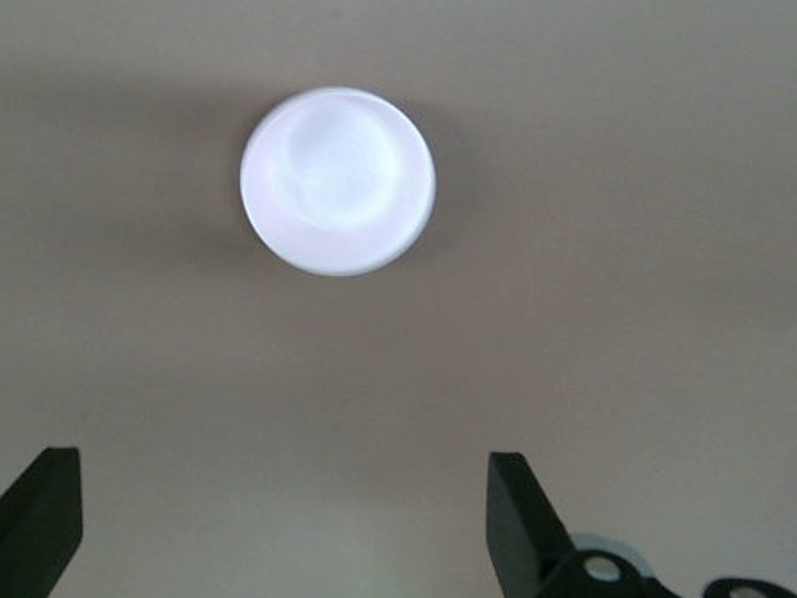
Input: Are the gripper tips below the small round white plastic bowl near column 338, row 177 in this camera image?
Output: yes
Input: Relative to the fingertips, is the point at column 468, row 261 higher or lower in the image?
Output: higher
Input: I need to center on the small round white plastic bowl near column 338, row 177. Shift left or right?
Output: right
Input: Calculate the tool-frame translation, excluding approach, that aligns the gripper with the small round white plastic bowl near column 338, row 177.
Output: 1.5 cm to the right / 5.3 cm up
